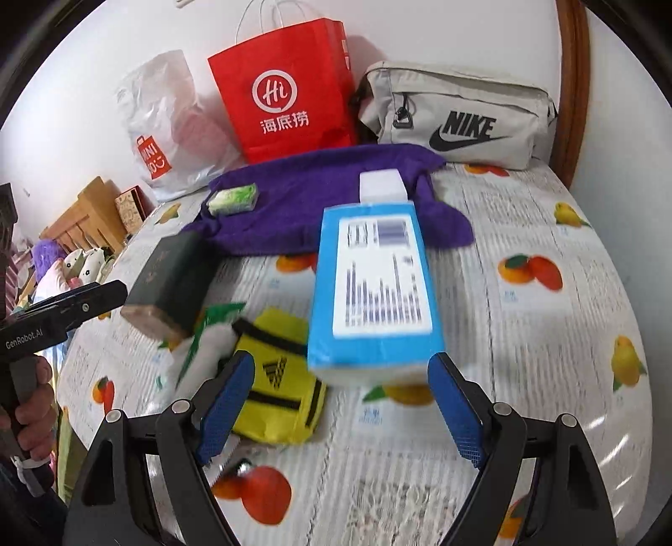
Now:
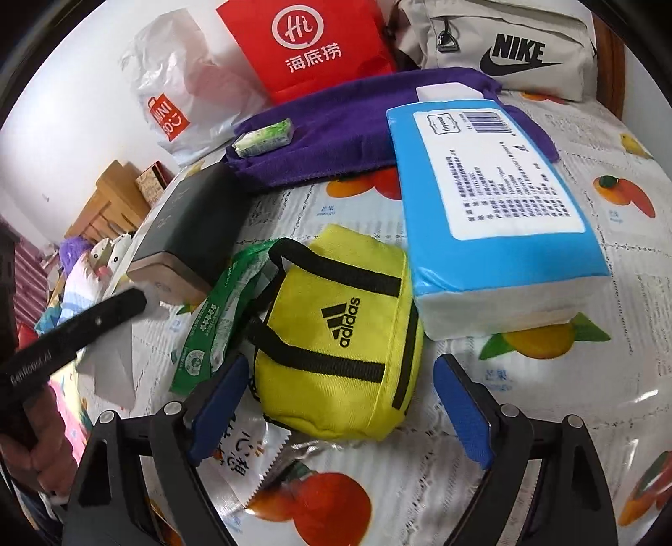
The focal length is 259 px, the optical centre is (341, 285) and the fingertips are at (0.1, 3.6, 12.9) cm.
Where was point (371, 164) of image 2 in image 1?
[311, 248]
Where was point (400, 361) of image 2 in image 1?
[309, 399]
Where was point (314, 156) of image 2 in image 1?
[267, 240]
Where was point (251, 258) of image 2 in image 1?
[218, 320]
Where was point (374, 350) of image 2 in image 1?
[294, 391]
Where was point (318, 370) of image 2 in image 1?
[259, 401]
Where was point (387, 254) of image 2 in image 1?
[307, 330]
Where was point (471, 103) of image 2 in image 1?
[390, 208]
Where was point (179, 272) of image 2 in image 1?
[163, 321]
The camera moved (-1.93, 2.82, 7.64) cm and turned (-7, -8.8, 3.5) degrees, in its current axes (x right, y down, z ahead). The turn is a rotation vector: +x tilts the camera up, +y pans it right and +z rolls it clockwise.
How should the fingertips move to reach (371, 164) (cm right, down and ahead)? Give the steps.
Match in image 1: (311, 248)
Lens distortion: too large to triangulate
Estimated depth: about 20.1 cm
Right of the camera: about 2.6 cm
Down from the camera: about -10.3 cm
Offset = (right, down, depth) - fingertips = (2.6, -10.3, 20.1) - (0.1, 3.6, 12.9) = (2.5, -13.9, 7.2) cm
If I closed now, would that point be between the fingertips? no
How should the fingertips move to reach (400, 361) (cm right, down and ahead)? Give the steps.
Match in image 1: (309, 399)
Lens distortion: too large to triangulate
Estimated depth: about 11.3 cm
Right of the camera: about 2.7 cm
Down from the camera: about 3.5 cm
Offset = (right, down, depth) - fingertips = (2.7, 3.5, 11.3) - (0.1, 3.6, 12.9) = (2.6, -0.1, -1.6) cm
If I closed now, would that point be between the fingertips? maybe
